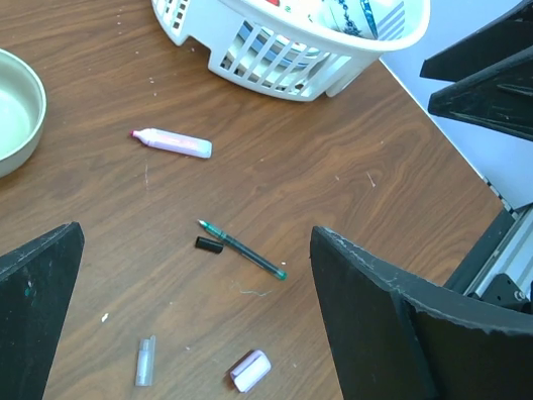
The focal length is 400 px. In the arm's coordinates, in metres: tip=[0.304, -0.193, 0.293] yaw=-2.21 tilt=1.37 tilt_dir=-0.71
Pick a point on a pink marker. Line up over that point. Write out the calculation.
Pink marker: at (168, 140)
Where the gripper would land: (114, 330)
Gap right in the image ~ 0.037 m
Gap up in the image ~ 0.214 m
Image right, in the arm's axes = (cos(yaw), sin(yaw)) = (cos(-2.21), sin(-2.21)) = (-0.597, -0.803)
Image up, in the arm's axes = (-sin(yaw), cos(yaw)) = (0.803, -0.597)
Move = gap right * image right + gap up * image up = 0.037 * (-0.597, -0.803) + 0.214 * (0.803, -0.597) = (0.150, -0.157) m
Goal = tip + move = (0.304, -0.193) + (0.150, -0.157) = (0.454, -0.350) m
Length of the move = sqrt(0.150**2 + (-0.157)**2) = 0.217 m
Lined up already (within 0.02 m)? 0.217 >= 0.02, so no
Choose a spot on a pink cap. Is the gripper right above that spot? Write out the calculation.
Pink cap: at (253, 368)
Where the gripper would land: (114, 330)
Gap right in the image ~ 0.140 m
Gap up in the image ~ -0.032 m
Image right, in the arm's axes = (cos(yaw), sin(yaw)) = (cos(-2.21), sin(-2.21)) = (-0.597, -0.803)
Image up, in the arm's axes = (-sin(yaw), cos(yaw)) = (0.803, -0.597)
Move = gap right * image right + gap up * image up = 0.140 * (-0.597, -0.803) + (-0.032) * (0.803, -0.597) = (-0.109, -0.093) m
Goal = tip + move = (0.304, -0.193) + (-0.109, -0.093) = (0.195, -0.286) m
Length of the move = sqrt((-0.109)**2 + (-0.093)**2) = 0.143 m
Lined up (within 0.02 m)? 0.143 >= 0.02, so no
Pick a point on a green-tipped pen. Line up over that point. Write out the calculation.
Green-tipped pen: at (211, 228)
Where the gripper would land: (114, 330)
Gap right in the image ~ 0.096 m
Gap up in the image ~ 0.112 m
Image right, in the arm's axes = (cos(yaw), sin(yaw)) = (cos(-2.21), sin(-2.21)) = (-0.597, -0.803)
Image up, in the arm's axes = (-sin(yaw), cos(yaw)) = (0.803, -0.597)
Move = gap right * image right + gap up * image up = 0.096 * (-0.597, -0.803) + 0.112 * (0.803, -0.597) = (0.033, -0.144) m
Goal = tip + move = (0.304, -0.193) + (0.033, -0.144) = (0.337, -0.337) m
Length of the move = sqrt(0.033**2 + (-0.144)**2) = 0.148 m
Lined up already (within 0.02 m)? 0.148 >= 0.02, so no
